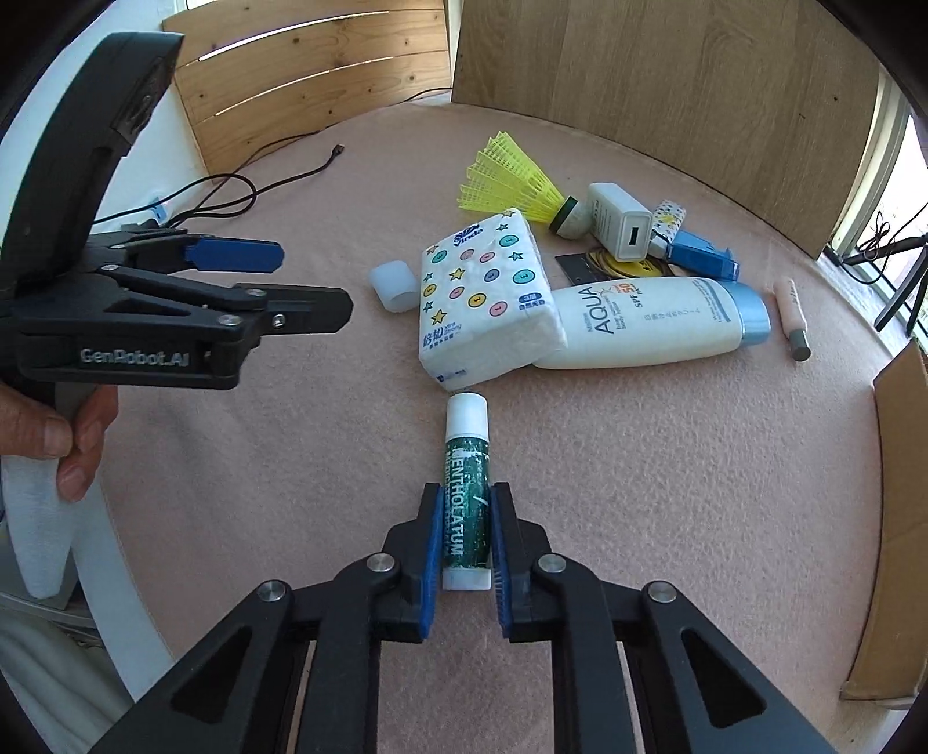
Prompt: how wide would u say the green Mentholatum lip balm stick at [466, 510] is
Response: 15 mm.

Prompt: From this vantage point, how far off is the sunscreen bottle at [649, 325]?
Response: 139 mm.

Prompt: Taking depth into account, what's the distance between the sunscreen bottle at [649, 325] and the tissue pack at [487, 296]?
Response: 73 mm.

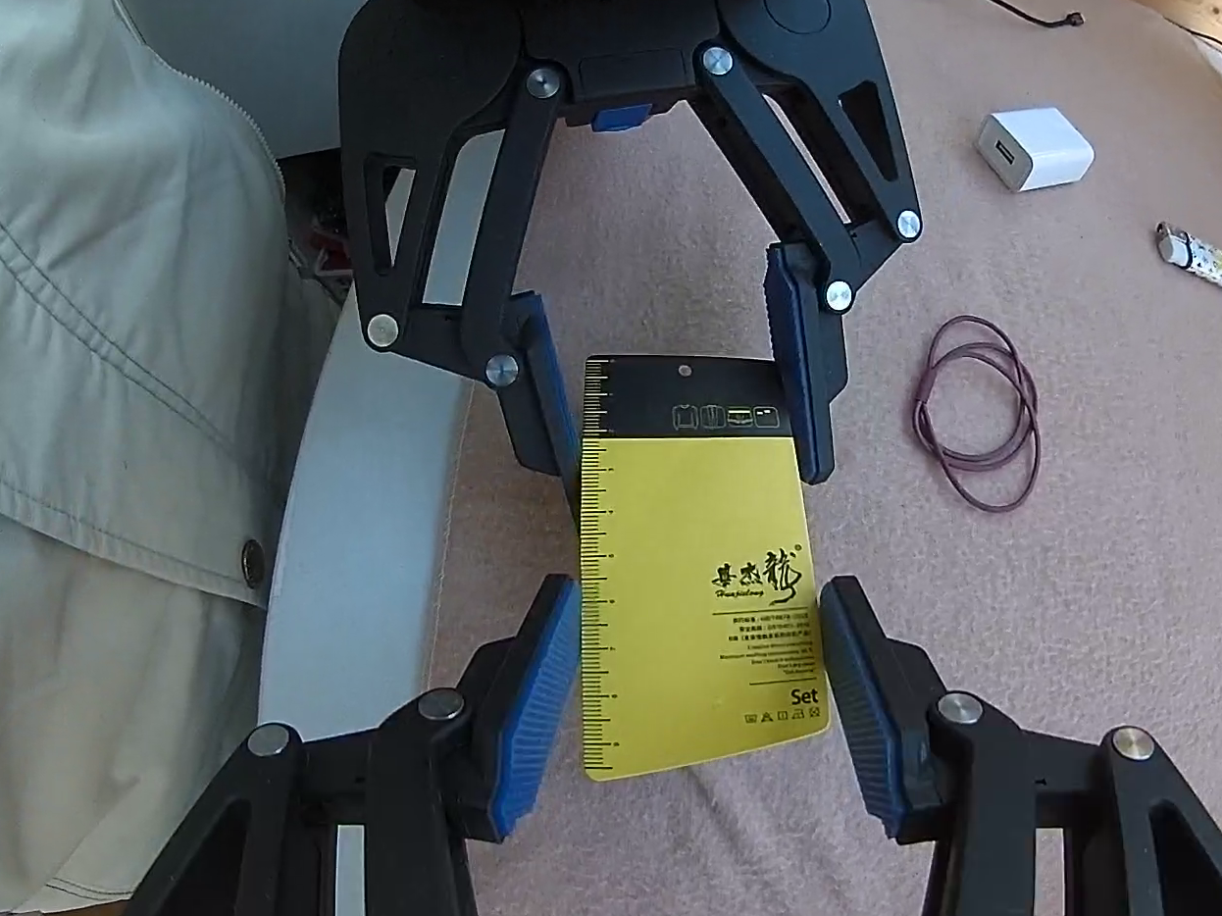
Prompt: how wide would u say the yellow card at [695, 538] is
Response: 49 mm.

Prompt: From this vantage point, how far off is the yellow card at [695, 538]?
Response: 126 mm.

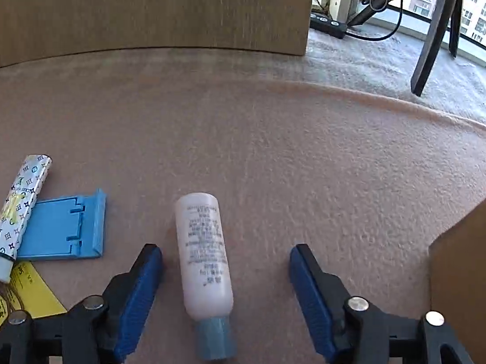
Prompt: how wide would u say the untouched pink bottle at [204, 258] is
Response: 21 mm.

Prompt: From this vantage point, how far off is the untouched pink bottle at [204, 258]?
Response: 112 mm.

